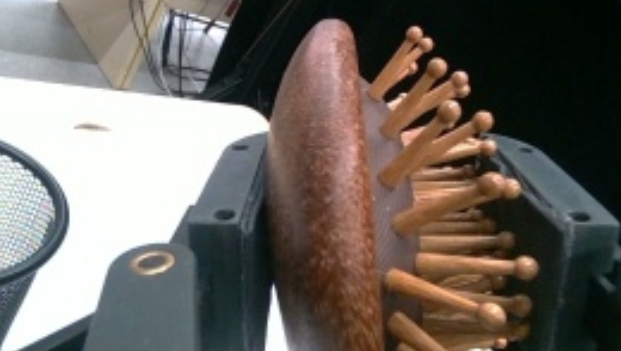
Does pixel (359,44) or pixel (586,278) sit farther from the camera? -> Pixel (359,44), by depth.
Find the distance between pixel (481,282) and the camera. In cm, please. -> About 9.0 centimetres from the camera.
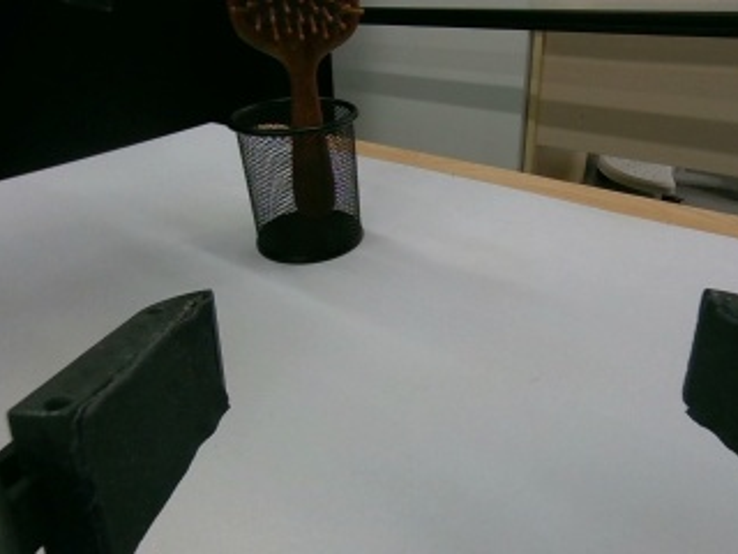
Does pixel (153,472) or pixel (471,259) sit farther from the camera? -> Pixel (471,259), by depth.
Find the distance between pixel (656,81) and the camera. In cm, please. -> About 121.2 centimetres from the camera.
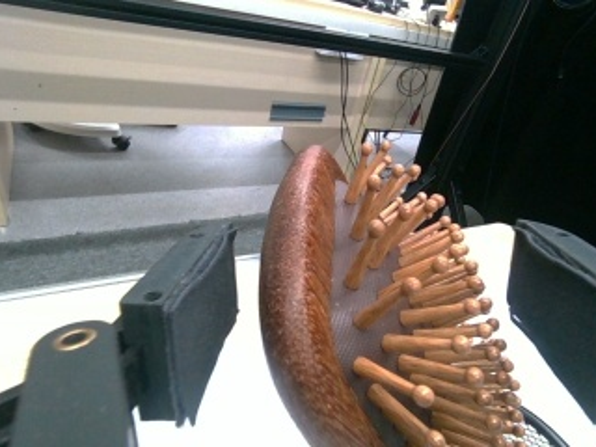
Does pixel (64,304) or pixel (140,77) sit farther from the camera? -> Pixel (140,77), by depth.
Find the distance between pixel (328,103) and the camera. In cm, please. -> About 145.6 centimetres from the camera.
